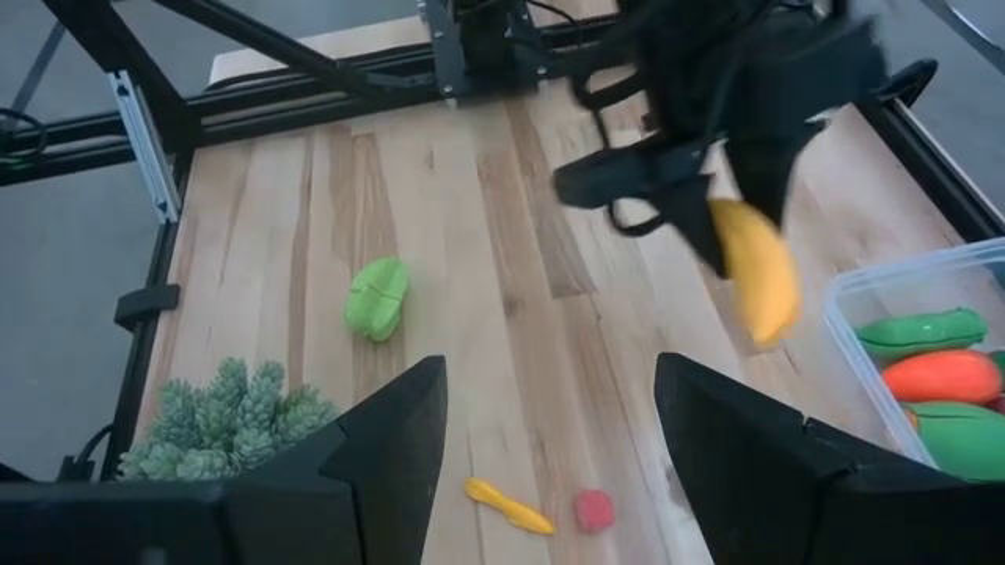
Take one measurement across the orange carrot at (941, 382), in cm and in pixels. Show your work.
Actual span ~ 3.3 cm
Edges: (941, 399), (943, 352)
Span in the image = sqrt((943 - 941)**2 + (399 - 352)**2) = 47 px
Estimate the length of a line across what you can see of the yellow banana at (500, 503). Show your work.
Actual span ~ 6.9 cm
Edges: (465, 483), (552, 533)
Span in the image = sqrt((552 - 465)**2 + (533 - 483)**2) = 100 px
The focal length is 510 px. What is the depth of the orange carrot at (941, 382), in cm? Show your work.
Distance from the camera = focal length * actual span / span in the image = 510 * 3.3 / 47 = 35.8 cm
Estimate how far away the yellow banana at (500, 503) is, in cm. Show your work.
Distance from the camera = focal length * actual span / span in the image = 510 * 6.9 / 100 = 35.2 cm
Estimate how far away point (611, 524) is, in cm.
35.0
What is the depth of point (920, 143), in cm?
48.0
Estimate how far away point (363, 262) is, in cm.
48.6
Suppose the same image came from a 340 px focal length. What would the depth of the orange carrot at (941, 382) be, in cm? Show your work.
Distance from the camera = focal length * actual span / span in the image = 340 * 3.3 / 47 = 23.9 cm
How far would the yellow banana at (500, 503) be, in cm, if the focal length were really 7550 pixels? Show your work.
Distance from the camera = focal length * actual span / span in the image = 7550 * 6.9 / 100 = 521.0 cm
